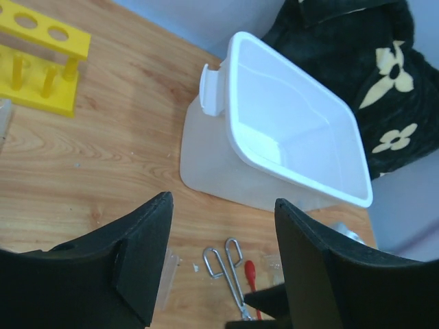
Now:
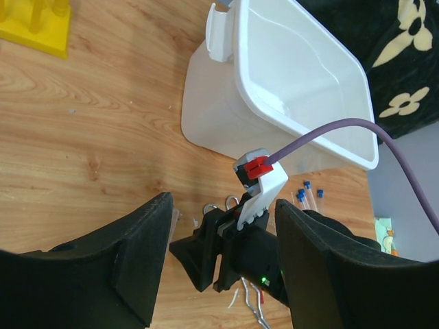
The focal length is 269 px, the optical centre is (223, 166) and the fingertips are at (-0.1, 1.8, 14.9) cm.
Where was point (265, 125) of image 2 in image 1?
[256, 171]
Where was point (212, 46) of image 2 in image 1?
[205, 102]
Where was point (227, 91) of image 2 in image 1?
[220, 142]
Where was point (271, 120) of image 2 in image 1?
[260, 167]
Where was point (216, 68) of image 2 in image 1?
[210, 121]
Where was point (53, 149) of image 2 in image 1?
[58, 202]
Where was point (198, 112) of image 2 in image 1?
[195, 160]
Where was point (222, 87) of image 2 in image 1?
[216, 138]
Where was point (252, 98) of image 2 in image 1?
[242, 149]
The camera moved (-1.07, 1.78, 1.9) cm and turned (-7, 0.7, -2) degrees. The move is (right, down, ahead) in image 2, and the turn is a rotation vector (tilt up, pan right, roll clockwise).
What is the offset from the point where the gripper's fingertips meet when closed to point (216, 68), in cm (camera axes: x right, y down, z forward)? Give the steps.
Same point in image 1: (210, 121)
Lens distortion: small
With the camera's turn undone = (210, 121) rotated by (7, -0.7, 2) degrees = (208, 86)
Parallax in y = 86 - 68 = 18 px
Pixels from centre = 86 - 166 = -80 px
Depth = (focal length × move down - pixels from centre × move ahead) / parallax = (269 × 1.78 - (-80) × 1.9) / 18 = (478.82 - (-152)) / 18 = 630.82 / 18 = 35.0 cm
Right of the camera = (x - centre x) × depth / focal length = (216 - 223) × 35.0 / 269 = -0.9 cm
Down from the camera = (y - centre y) × depth / focal length = (68 - 166) × 35.0 / 269 = -12.8 cm
From the fingertips = (right, down, depth) - fingertips = (-0.9, -12.8, 35.0) - (-0.1, 1.8, 14.9) = (-0.8, -14.6, 20.1) cm
Between the fingers? no
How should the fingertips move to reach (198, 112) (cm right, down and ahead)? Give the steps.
Same point in image 1: (195, 160)
Lens distortion: small
With the camera's turn undone = (195, 160) rotated by (7, -0.7, 2) degrees = (192, 126)
Parallax in y = 126 - 112 = 14 px
Pixels from centre = 126 - 166 = -40 px
Depth = (focal length × move down - pixels from centre × move ahead) / parallax = (269 × 1.78 - (-40) × 1.9) / 14 = (478.82 - (-76)) / 14 = 554.82 / 14 = 39.6 cm
Right of the camera = (x - centre x) × depth / focal length = (198 - 223) × 39.6 / 269 = -3.7 cm
Down from the camera = (y - centre y) × depth / focal length = (112 - 166) × 39.6 / 269 = -7.9 cm
From the fingertips = (right, down, depth) - fingertips = (-3.7, -7.9, 39.6) - (-0.1, 1.8, 14.9) = (-3.6, -9.7, 24.7) cm
Between the fingers? no
